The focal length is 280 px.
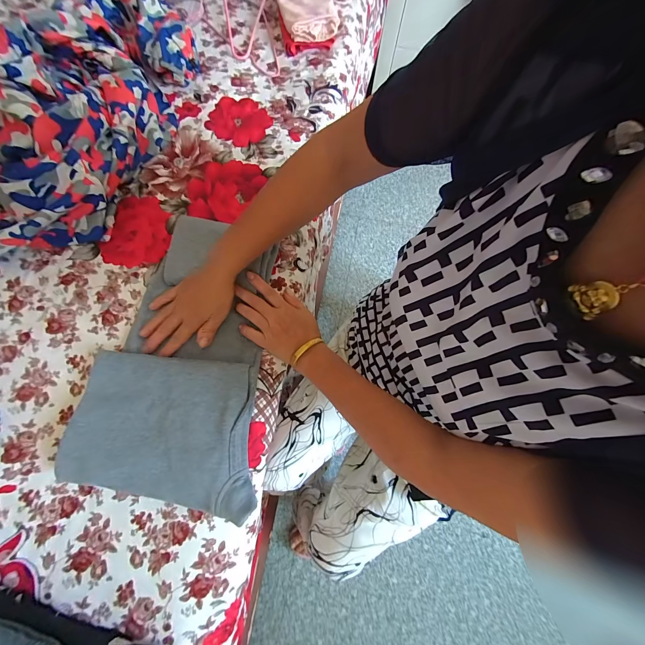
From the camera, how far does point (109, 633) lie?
31.8cm

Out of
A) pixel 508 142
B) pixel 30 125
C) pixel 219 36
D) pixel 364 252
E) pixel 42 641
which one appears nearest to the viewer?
pixel 508 142

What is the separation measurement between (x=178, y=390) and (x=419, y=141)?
0.379 meters

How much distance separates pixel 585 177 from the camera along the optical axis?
14.7 centimetres

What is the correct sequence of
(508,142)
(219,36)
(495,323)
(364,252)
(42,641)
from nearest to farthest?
(508,142) < (495,323) < (42,641) < (219,36) < (364,252)

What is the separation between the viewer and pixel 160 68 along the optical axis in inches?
20.14

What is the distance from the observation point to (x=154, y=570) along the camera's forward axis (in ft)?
1.103

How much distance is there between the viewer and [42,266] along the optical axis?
445mm

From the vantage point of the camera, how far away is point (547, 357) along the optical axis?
181 mm

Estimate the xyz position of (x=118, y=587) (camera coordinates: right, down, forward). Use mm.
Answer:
(-241, 312, 332)

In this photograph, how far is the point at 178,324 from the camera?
0.401 metres

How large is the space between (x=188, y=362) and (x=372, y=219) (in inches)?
34.54

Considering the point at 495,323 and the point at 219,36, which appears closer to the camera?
the point at 495,323

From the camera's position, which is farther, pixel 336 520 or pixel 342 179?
pixel 336 520

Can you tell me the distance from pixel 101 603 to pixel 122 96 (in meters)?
0.676

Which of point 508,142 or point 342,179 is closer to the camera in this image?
point 508,142

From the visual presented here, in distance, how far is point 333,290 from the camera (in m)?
0.956

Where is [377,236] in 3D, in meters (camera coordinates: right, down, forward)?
(0.198, -0.310, 1.018)

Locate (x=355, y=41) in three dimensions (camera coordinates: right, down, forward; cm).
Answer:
(7.0, -59.2, 59.4)

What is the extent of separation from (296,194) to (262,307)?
0.525ft

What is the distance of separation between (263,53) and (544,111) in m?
0.633

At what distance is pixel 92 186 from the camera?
39.9cm

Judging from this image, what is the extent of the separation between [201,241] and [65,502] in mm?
386
